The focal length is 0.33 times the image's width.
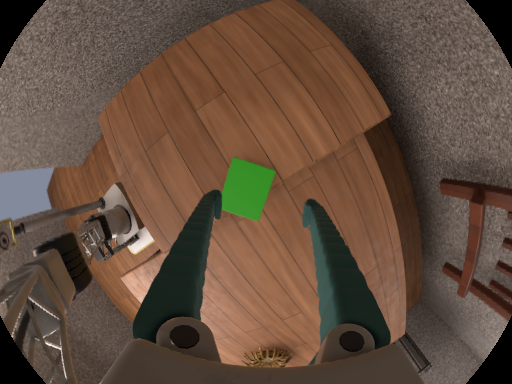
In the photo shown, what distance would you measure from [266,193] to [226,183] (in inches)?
4.69

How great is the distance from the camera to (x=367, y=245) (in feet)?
2.044

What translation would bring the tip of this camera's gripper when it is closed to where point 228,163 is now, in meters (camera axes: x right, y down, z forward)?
(-0.092, -0.111, 0.189)

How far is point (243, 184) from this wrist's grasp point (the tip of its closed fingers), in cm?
20.1

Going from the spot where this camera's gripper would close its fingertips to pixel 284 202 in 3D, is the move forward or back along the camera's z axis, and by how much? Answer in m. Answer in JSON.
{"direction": "forward", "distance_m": 0.303}

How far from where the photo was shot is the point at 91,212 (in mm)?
1446

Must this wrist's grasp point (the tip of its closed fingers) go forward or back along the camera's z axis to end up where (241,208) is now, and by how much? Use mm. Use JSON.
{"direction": "forward", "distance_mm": 199}

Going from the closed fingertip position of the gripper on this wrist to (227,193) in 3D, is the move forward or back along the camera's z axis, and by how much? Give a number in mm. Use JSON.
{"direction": "forward", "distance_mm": 193}

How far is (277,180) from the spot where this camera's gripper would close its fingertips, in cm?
20.8

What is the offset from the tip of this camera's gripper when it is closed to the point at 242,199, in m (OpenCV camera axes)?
(-0.051, -0.006, 0.195)

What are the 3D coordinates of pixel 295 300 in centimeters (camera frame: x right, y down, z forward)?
(18.3, 50.1, 66.8)

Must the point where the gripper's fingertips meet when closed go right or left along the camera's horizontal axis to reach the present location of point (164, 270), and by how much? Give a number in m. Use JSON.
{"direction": "left", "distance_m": 0.059}

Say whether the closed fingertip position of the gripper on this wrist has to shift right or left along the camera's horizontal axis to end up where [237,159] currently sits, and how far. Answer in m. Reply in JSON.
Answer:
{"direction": "left", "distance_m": 0.065}

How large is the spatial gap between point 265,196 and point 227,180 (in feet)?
0.391

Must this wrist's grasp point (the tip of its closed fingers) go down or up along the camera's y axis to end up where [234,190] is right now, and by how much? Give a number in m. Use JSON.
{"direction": "up", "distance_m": 0.032}

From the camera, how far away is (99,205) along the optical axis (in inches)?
33.08

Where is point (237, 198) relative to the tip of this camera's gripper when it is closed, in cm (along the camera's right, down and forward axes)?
(-6.6, -0.9, 19.5)

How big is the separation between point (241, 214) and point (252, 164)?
0.491 ft

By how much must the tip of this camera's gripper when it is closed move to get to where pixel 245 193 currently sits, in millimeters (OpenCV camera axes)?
(-42, -23, 192)

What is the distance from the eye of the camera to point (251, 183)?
0.489 meters
